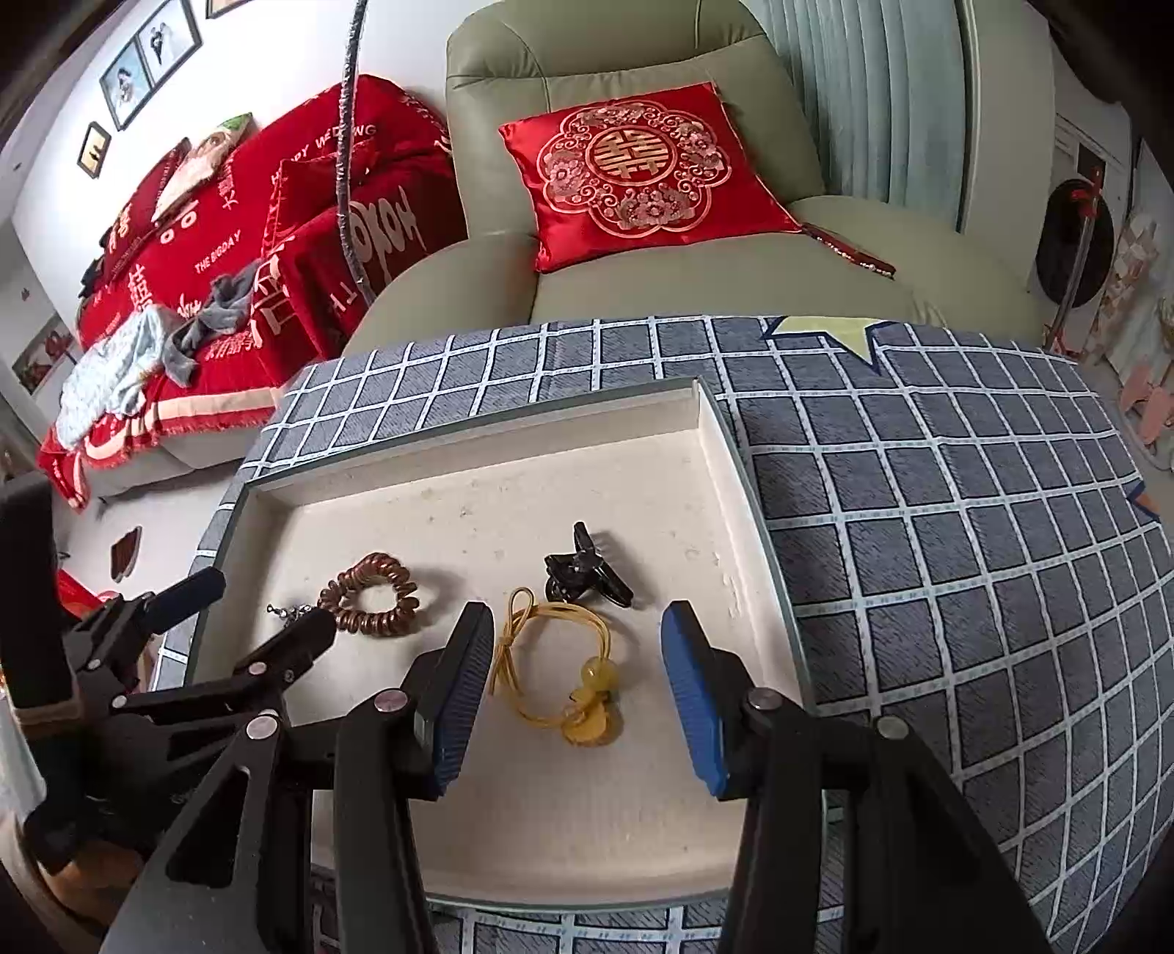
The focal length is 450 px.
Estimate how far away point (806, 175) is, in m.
0.659
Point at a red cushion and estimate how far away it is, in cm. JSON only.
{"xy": [646, 170], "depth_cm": 55.0}
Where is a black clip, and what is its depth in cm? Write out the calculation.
Position in the image: (580, 571)
Opposite edges: (551, 601), (605, 562)
Span in pixels = √((605 − 551)² + (601 − 562)²) = 67 px
Actual span ≈ 2.8 cm
Distance = focal length × actual span / span in pixels = 450 × 2.8 / 67 = 18.8 cm
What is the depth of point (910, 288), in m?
0.404
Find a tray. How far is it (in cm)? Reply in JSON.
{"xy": [540, 823], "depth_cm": 13.6}
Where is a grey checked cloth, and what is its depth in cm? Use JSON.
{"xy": [939, 492], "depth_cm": 17.8}
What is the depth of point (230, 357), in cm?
77.5
